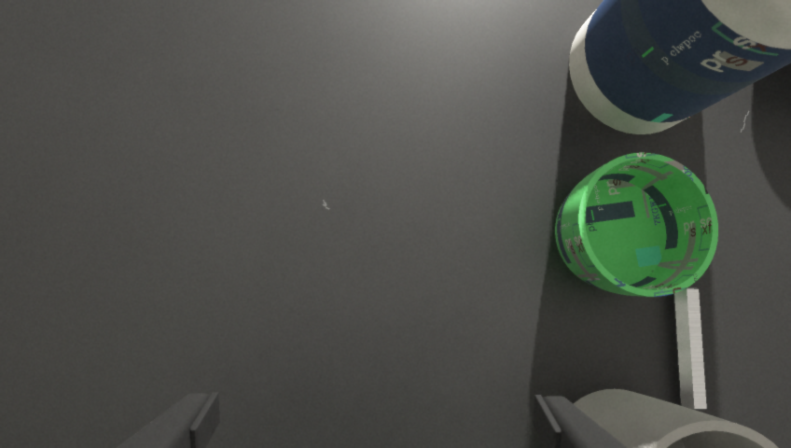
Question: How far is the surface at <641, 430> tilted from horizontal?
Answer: approx. 90 deg

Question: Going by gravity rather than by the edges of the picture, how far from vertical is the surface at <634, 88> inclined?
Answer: approx. 0 deg

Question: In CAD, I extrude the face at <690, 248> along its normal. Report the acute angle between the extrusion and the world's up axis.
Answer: approx. 87 deg

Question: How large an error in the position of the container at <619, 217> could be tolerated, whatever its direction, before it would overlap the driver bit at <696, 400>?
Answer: approx. 9 mm

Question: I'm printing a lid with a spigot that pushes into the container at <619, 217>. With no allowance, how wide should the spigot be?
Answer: approx. 46 mm

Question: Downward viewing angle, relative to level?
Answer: approx. 81 deg

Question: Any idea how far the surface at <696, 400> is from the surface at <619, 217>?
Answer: approx. 73 mm

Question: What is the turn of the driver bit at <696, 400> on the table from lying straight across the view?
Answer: approx. 89 deg

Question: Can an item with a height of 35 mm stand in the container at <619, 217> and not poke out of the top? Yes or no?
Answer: no

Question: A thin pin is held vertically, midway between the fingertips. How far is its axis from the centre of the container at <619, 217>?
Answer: approx. 110 mm

